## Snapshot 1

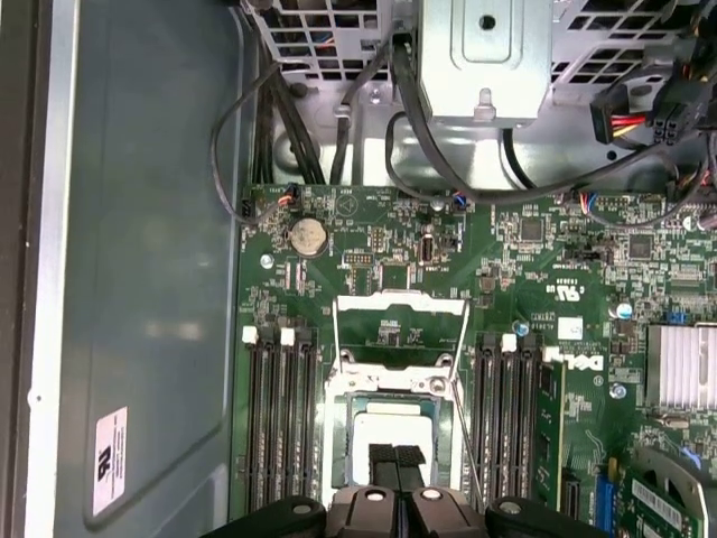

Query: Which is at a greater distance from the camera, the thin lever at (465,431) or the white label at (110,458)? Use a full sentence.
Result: Of the thin lever at (465,431) and the white label at (110,458), the one farther from the camera is the thin lever.
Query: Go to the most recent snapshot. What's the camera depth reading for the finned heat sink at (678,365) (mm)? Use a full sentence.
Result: In camera coordinates, the finned heat sink at (678,365) has a depth of 227mm.
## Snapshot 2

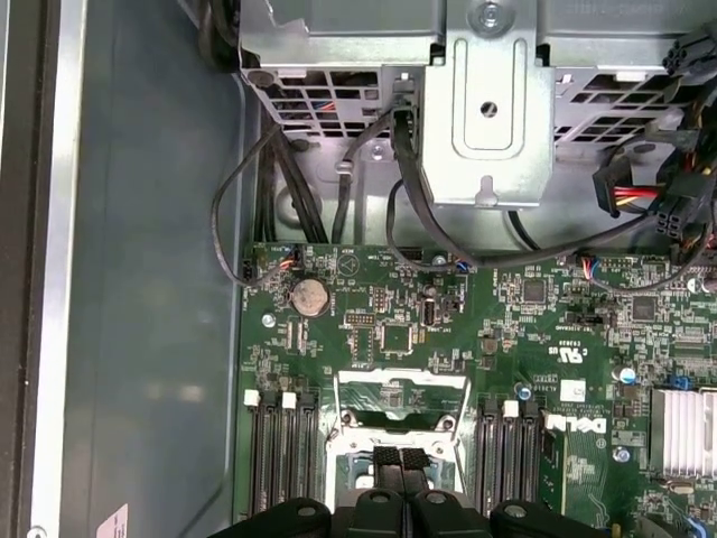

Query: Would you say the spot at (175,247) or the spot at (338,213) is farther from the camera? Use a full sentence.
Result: Given the spot at (175,247) and the spot at (338,213), the farther one from the lens is the spot at (338,213).
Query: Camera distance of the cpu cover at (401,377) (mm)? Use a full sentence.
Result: Relative to the camera, the cpu cover at (401,377) sits at a depth of 246mm.
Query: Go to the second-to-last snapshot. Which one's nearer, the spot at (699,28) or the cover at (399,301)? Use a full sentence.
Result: Measured from the camera, the closer of the spot at (699,28) and the cover at (399,301) is the spot at (699,28).
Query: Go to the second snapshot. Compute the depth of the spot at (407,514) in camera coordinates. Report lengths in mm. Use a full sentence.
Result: The spot at (407,514) lies at roughly 107mm from the camera.
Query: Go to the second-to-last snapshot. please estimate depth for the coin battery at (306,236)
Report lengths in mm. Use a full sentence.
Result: The coin battery at (306,236) lies at roughly 245mm from the camera.
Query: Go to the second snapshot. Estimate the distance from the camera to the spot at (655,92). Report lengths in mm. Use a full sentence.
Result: The distance between the lens and the spot at (655,92) is 183mm.
